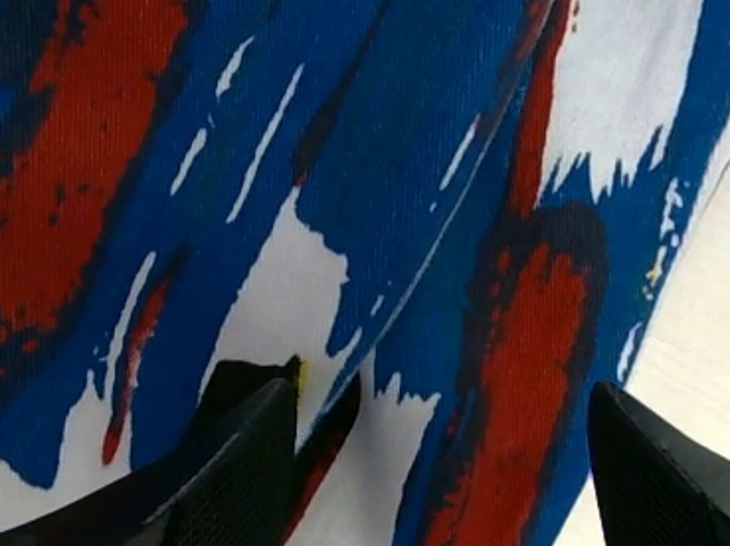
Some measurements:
<question>In this picture, how far from the camera is the surface at (84, 386) in centimeters? A rough figure will do.</question>
<answer>roughly 17 cm</answer>
<question>If I'm looking through this camera, how far away is the surface at (99, 224) in centimeters? A rough figure will do.</question>
<answer>roughly 17 cm</answer>
<question>Relative to the surface at (28, 34), how far back does the surface at (430, 505) sit in centimeters? A rough figure will do.</question>
<answer>roughly 3 cm</answer>
